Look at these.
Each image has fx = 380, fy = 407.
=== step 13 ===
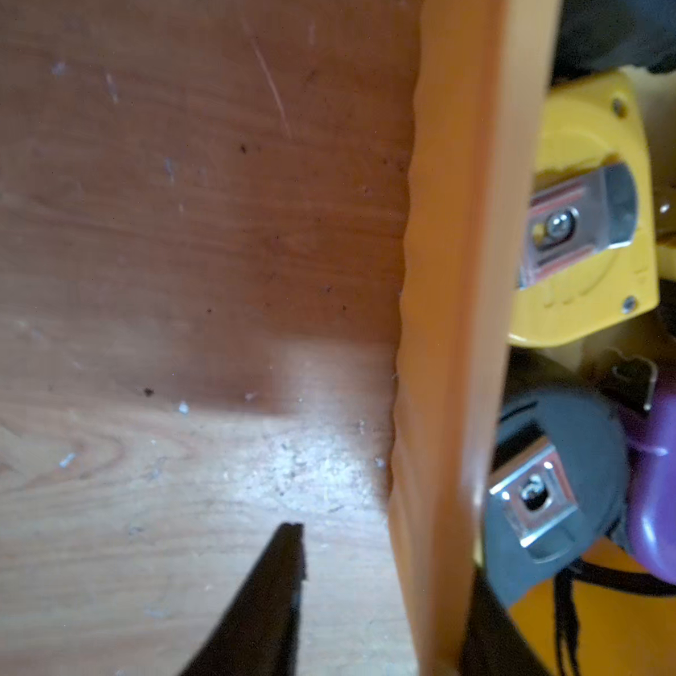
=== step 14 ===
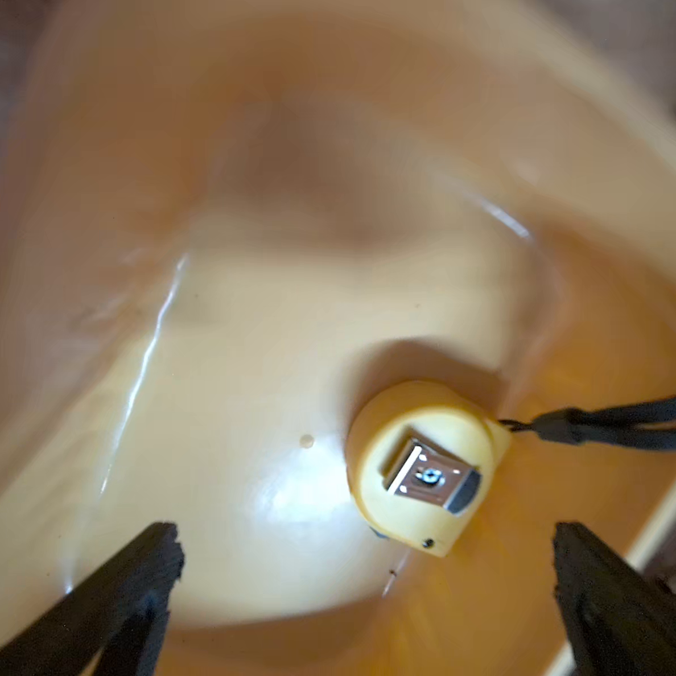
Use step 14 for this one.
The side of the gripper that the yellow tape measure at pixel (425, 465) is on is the right.
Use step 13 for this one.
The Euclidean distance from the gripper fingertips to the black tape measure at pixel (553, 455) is 53 mm.
